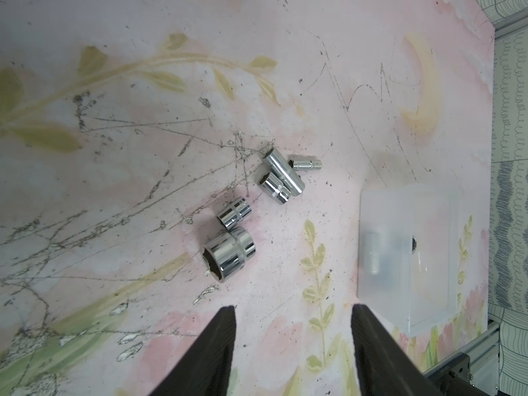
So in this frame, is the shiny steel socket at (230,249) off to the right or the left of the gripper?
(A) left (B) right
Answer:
(A) left
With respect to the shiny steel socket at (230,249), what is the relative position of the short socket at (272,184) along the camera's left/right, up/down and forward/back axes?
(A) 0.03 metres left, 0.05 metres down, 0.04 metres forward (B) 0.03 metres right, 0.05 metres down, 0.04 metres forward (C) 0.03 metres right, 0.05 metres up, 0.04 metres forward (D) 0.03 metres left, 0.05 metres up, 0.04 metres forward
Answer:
(C) 0.03 metres right, 0.05 metres up, 0.04 metres forward
